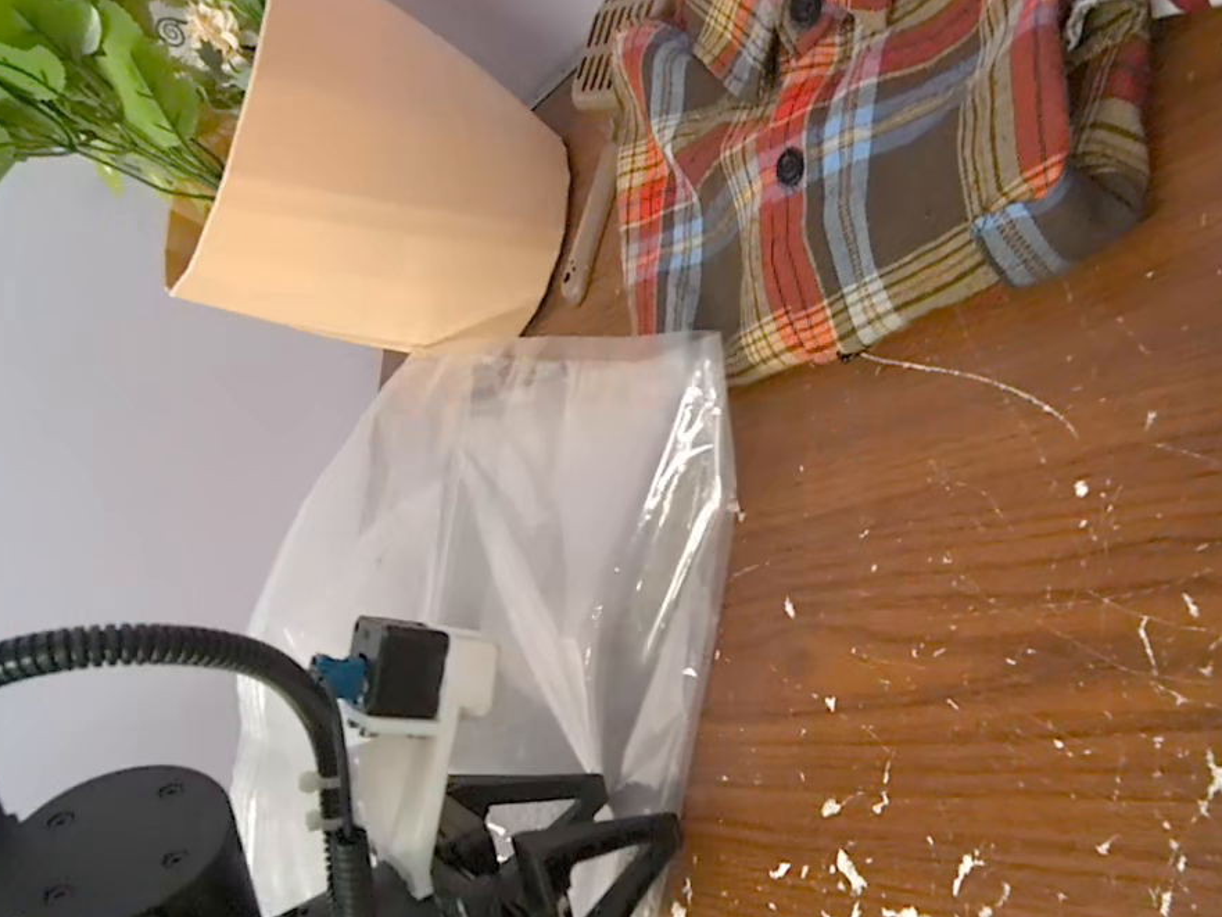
> Does dragging the flowerpot leftward take it away from the middle of the image?
Yes
> Would a small pan to the left move the shirt at [885, 144] closer to the edge of the picture?
Yes
